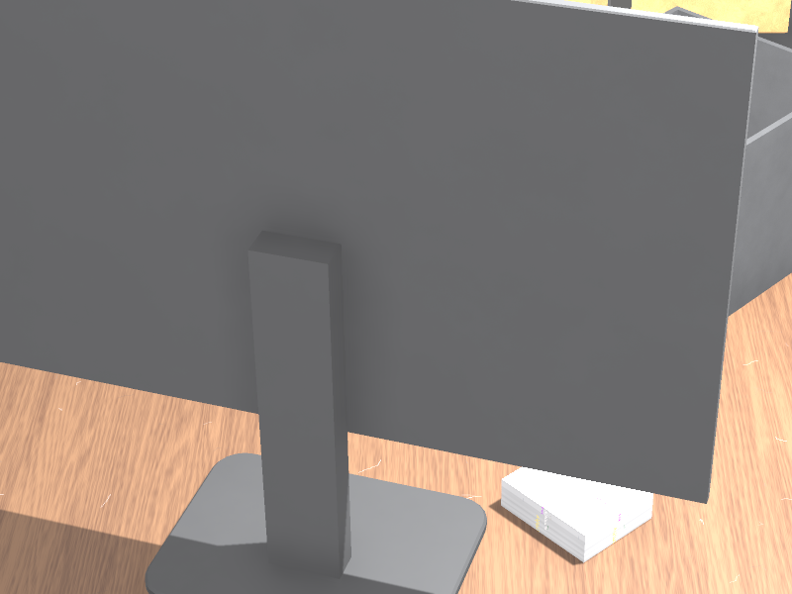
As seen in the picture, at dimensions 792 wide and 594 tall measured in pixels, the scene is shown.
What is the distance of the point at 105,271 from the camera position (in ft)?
4.317

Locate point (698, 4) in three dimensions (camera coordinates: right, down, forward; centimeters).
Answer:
(55.3, -53.5, 349.0)

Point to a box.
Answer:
[575,509]

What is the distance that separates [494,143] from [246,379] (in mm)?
281

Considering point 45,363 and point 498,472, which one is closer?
point 45,363

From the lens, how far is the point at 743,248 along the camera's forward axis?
1.622 metres

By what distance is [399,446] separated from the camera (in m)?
1.507

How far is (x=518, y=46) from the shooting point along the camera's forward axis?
111.6 cm

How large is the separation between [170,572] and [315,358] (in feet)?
0.730

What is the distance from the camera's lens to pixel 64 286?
1.336 meters

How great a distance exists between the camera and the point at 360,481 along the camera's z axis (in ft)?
4.781

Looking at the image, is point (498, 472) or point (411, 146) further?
point (498, 472)

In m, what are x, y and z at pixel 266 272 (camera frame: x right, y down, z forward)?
(-0.084, -0.016, 1.236)

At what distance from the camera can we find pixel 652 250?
45.80 inches

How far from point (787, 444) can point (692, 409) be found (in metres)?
0.313

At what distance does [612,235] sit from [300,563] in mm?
368

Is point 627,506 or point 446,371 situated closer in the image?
point 446,371

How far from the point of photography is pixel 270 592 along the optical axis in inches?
53.44
